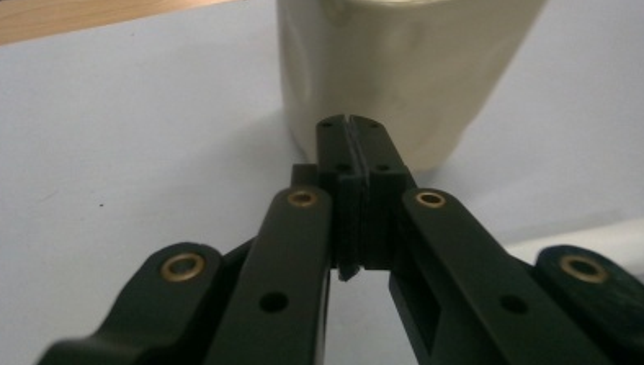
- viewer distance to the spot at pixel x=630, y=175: 200 millimeters
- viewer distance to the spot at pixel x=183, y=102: 209 millimeters
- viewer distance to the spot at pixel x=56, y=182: 175 millimeters
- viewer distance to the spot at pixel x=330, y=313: 151 millimeters
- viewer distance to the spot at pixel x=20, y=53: 221 millimeters
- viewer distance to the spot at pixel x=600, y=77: 245 millimeters
